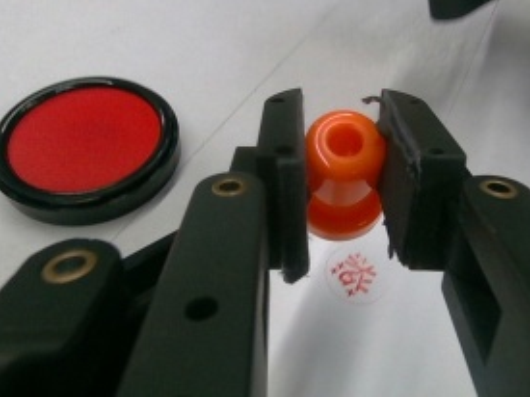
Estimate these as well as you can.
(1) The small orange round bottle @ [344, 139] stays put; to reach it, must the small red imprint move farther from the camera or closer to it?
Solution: Closer.
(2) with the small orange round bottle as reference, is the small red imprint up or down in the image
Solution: Down.
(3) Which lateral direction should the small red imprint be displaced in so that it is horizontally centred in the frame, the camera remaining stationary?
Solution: Left.
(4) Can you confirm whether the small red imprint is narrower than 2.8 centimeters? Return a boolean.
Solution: True
